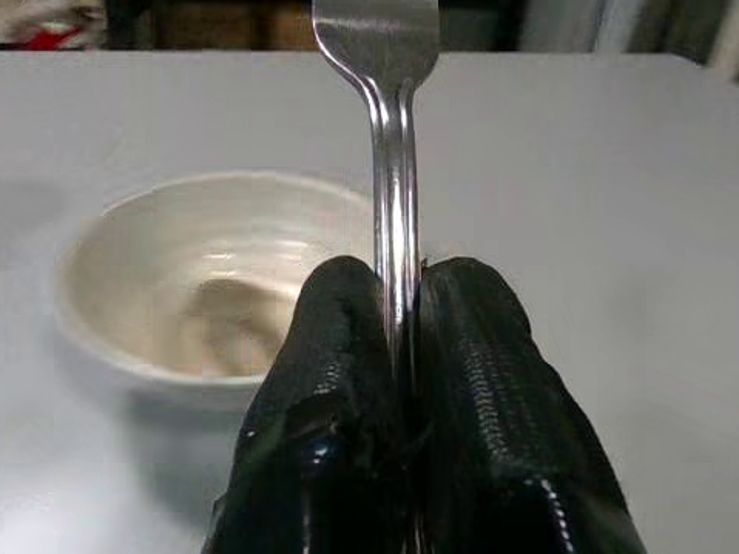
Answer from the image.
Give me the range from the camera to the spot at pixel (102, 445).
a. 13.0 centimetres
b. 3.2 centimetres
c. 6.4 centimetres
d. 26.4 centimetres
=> d
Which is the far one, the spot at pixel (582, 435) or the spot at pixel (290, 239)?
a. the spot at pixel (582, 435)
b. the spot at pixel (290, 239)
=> b
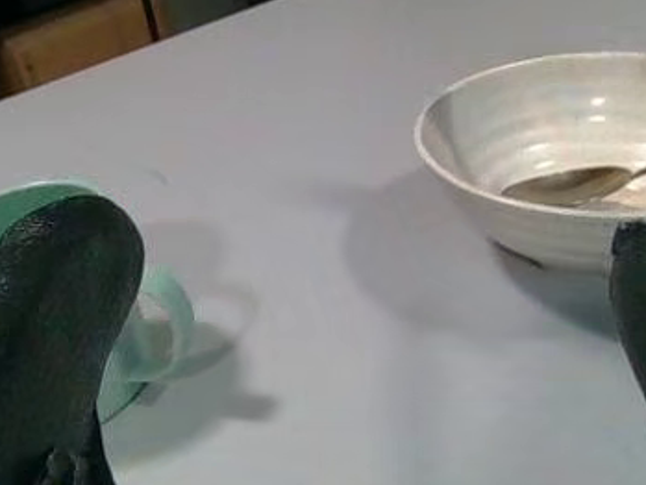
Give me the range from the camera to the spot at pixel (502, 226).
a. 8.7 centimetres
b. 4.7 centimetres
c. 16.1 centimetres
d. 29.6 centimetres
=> d
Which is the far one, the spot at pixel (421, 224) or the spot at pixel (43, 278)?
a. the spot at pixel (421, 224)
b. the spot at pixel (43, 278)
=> a
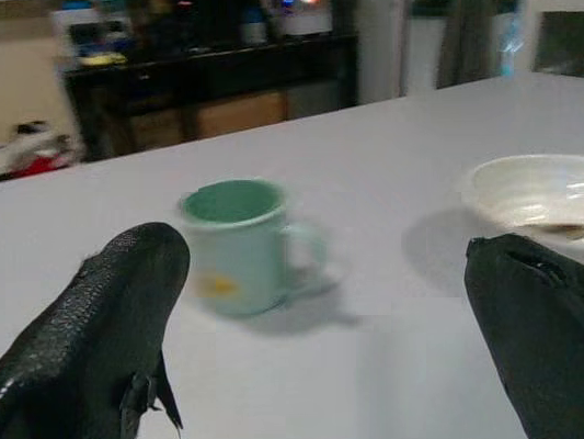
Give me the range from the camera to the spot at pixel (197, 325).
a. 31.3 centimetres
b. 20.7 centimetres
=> a
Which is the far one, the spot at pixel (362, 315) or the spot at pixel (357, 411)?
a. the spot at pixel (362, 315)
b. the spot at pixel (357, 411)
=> a
